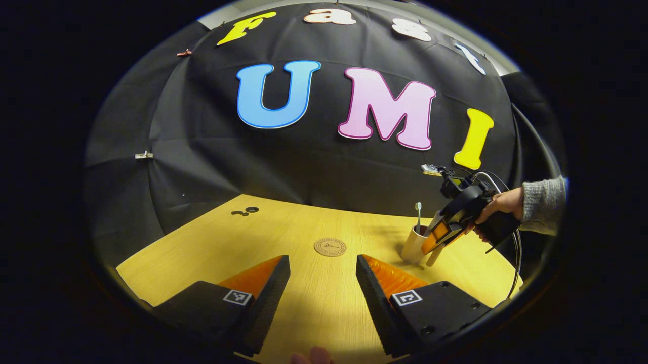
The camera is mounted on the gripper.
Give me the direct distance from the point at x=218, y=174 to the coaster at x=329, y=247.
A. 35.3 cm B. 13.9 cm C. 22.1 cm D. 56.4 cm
D. 56.4 cm
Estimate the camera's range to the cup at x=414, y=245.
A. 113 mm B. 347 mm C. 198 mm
B. 347 mm
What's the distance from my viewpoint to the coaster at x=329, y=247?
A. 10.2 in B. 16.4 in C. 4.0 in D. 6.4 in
B. 16.4 in
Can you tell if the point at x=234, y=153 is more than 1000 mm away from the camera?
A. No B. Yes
A. No
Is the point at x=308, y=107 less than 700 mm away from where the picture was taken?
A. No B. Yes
B. Yes
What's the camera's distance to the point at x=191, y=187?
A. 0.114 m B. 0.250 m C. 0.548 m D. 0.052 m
C. 0.548 m
